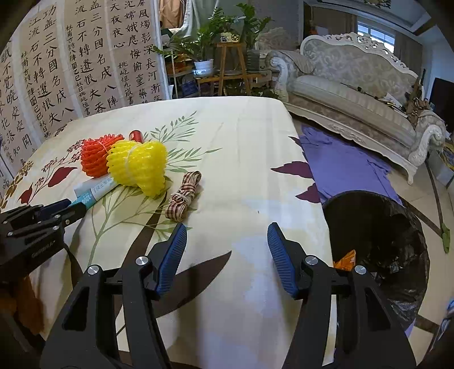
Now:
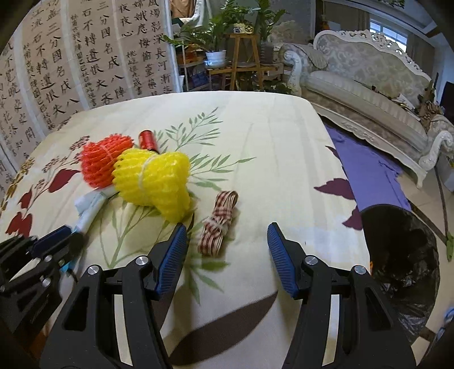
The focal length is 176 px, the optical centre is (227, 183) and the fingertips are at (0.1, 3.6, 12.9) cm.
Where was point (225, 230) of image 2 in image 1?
[189, 201]
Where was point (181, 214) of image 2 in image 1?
[157, 192]
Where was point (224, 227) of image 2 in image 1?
[187, 197]
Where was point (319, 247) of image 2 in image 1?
[272, 215]
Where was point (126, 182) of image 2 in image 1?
[116, 165]
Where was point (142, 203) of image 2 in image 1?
[128, 183]
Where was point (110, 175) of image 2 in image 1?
[104, 165]
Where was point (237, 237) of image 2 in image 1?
[199, 208]
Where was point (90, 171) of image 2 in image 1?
[89, 161]
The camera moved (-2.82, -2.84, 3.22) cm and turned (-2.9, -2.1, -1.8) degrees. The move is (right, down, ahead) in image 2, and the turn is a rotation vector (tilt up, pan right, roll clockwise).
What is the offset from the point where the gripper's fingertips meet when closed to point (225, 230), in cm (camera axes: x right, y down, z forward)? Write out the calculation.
Same point in image 1: (189, 201)
Lens distortion: small
Without the rotation = (189, 201) rotated by (2.9, 2.1, 1.8) degrees = (195, 191)
Parallax in y = 191 - 230 = -39 px
Pixels from centre = 191 - 183 = 8 px
Depth = (focal length × move down - pixels from centre × move ahead) / parallax = (176 × (-2.84) - 8 × 3.22) / (-39) = (-499.84 - 25.76) / (-39) = -525.6 / (-39) = 13.5 cm
Right of the camera = (x - centre x) × depth / focal length = (225 - 227) × 13.5 / 176 = -0.2 cm
Down from the camera = (y - centre y) × depth / focal length = (230 - 183) × 13.5 / 176 = 3.6 cm
Offset = (right, down, depth) - fingertips = (-0.2, 3.6, 13.5) - (0.1, 3.6, 12.9) = (-0.3, 0.0, 0.6) cm
Is that point where the fingertips would close? maybe
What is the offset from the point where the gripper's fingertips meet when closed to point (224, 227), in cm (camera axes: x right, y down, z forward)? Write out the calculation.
Same point in image 1: (187, 197)
Lens distortion: small
Without the rotation = (187, 197) rotated by (2.9, 2.1, 1.8) degrees = (194, 187)
Parallax in y = 187 - 227 = -40 px
Pixels from centre = 187 - 183 = 4 px
Depth = (focal length × move down - pixels from centre × move ahead) / parallax = (176 × (-2.84) - 4 × 3.22) / (-40) = (-499.84 - 12.88) / (-40) = -512.72 / (-40) = 12.8 cm
Right of the camera = (x - centre x) × depth / focal length = (224 - 227) × 12.8 / 176 = -0.2 cm
Down from the camera = (y - centre y) × depth / focal length = (227 - 183) × 12.8 / 176 = 3.2 cm
Offset = (right, down, depth) - fingertips = (-0.2, 3.2, 12.8) - (0.1, 3.6, 12.9) = (-0.3, -0.4, -0.1) cm
Is that point where the fingertips would close? yes
